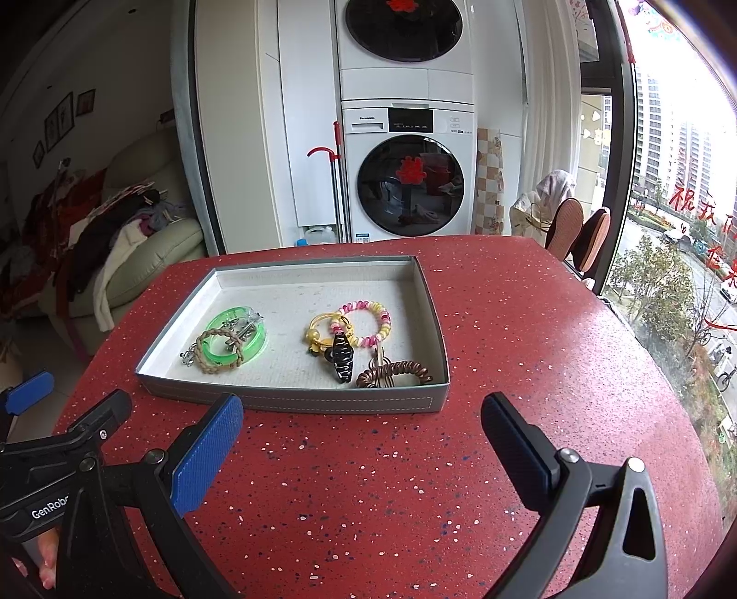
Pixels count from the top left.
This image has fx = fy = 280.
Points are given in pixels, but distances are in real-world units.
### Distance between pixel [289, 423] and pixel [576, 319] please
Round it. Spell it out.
Thirty-five centimetres.

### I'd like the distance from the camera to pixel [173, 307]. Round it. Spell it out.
Thirty-seven centimetres.

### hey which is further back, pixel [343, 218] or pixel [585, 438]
Pixel [343, 218].

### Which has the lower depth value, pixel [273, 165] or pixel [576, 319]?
Pixel [576, 319].

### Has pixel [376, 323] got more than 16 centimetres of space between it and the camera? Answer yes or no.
Yes.

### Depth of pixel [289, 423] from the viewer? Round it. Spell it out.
Twenty-one centimetres.

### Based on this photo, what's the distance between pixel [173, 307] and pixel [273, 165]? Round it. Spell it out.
Eighty centimetres.

